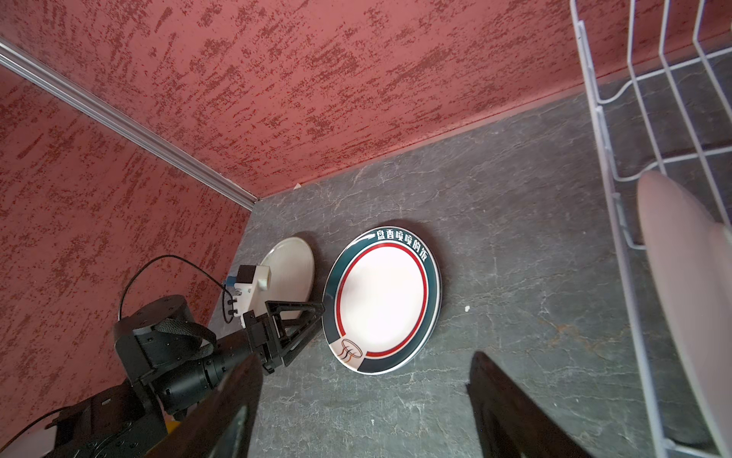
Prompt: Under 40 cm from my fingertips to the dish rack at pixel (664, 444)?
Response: yes

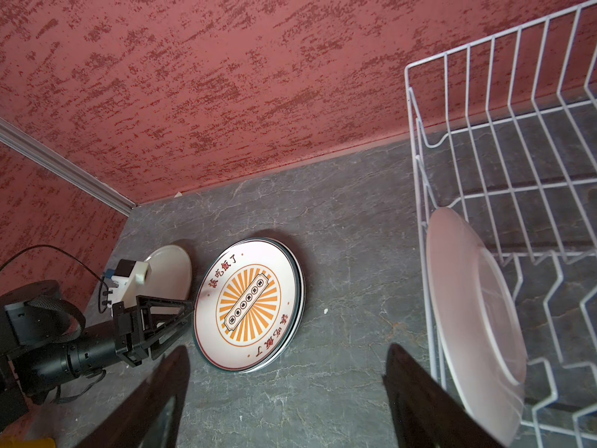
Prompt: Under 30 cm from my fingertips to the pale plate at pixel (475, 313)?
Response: yes

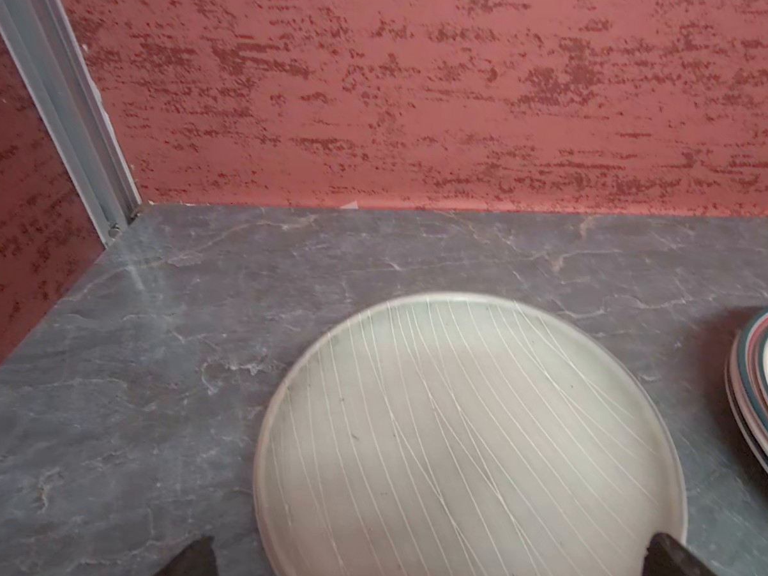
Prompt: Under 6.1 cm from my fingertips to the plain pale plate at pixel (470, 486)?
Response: no

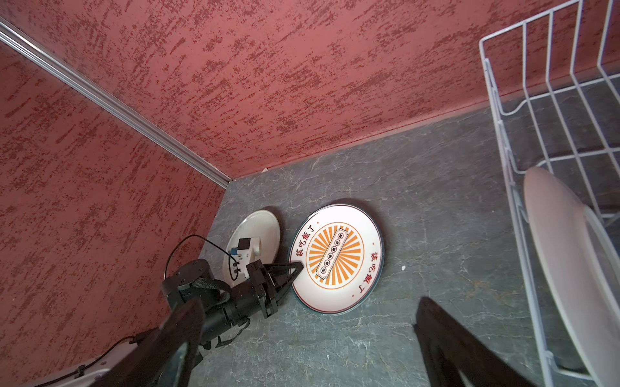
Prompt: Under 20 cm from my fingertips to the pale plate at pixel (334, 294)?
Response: no

